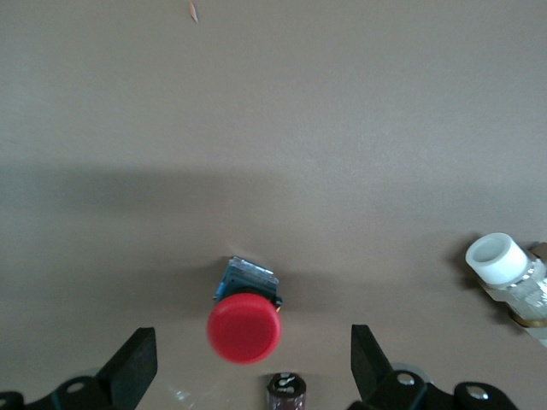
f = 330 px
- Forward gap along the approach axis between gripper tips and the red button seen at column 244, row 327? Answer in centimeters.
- 0.9 cm
